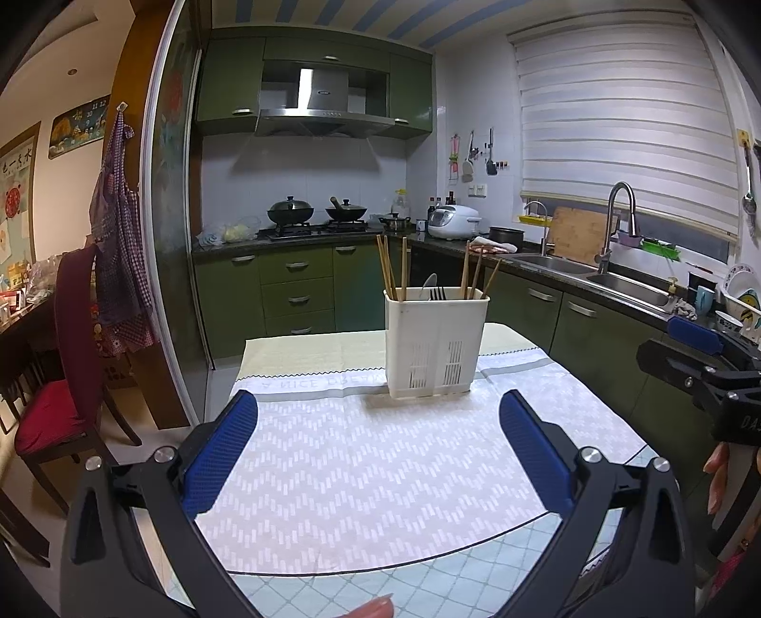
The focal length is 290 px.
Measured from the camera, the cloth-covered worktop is 12.8 in away.
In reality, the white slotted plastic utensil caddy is 5.5 in wide.
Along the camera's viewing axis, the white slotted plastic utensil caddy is 15.9 in out.
